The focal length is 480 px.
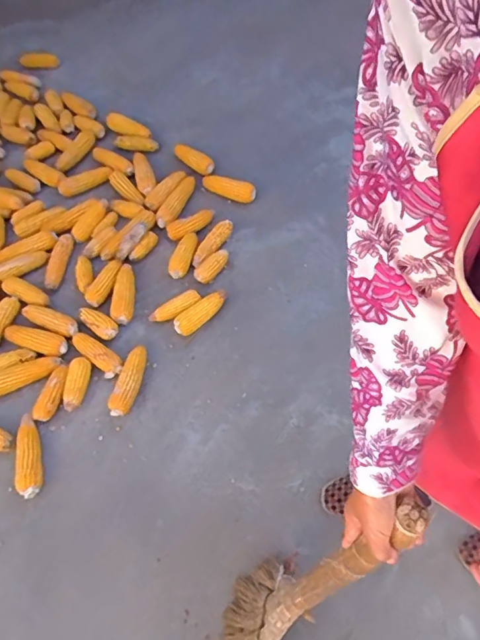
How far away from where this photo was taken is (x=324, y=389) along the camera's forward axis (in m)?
1.26

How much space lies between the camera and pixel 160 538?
1.10 meters

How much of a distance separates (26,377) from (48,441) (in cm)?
18.5

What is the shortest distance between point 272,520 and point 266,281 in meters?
0.68

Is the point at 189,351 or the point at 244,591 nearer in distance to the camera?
the point at 244,591

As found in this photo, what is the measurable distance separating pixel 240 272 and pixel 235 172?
496mm

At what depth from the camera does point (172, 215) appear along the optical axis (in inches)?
64.93

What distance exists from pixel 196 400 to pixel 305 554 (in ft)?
1.50

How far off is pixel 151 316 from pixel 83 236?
0.42 meters

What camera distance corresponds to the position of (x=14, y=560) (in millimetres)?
1105

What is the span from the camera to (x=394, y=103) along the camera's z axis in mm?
270

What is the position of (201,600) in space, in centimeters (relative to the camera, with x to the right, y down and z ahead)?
(-8.3, 60.1, 102.9)

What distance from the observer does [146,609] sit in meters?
1.02

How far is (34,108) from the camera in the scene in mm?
2228

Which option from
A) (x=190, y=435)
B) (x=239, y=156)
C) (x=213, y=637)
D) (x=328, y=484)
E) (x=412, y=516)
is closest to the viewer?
(x=412, y=516)

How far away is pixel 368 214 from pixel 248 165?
155.3cm

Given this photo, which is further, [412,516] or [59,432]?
[59,432]

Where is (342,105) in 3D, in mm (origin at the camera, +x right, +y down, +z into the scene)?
(432, -908, 2035)

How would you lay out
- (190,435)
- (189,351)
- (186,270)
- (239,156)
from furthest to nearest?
1. (239,156)
2. (186,270)
3. (189,351)
4. (190,435)

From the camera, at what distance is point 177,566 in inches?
42.04

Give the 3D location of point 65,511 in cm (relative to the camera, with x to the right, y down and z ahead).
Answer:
(-41.8, 45.8, 115.1)

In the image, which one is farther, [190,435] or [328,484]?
[190,435]

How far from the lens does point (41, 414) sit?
1.26m
